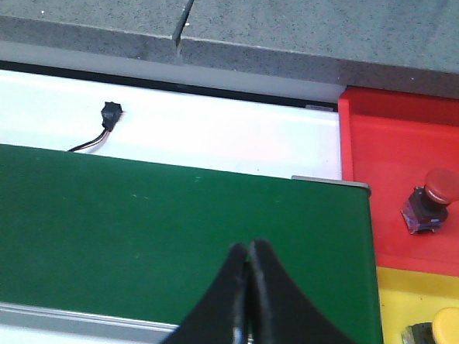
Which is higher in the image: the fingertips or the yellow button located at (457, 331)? In the image, the fingertips appear higher than the yellow button located at (457, 331).
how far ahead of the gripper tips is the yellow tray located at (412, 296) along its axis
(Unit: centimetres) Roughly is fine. 22 cm or so.
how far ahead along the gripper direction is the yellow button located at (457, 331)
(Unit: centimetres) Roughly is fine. 13 cm along the approach axis.
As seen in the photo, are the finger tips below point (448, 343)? Nope.
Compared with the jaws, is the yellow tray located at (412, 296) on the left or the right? Looks like right.
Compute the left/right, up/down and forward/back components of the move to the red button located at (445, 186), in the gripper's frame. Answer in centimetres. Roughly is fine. You'd move 19 cm right, 8 cm down and 24 cm forward.
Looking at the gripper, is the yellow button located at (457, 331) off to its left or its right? From what I can see, right.
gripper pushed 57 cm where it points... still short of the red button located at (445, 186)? Nope.
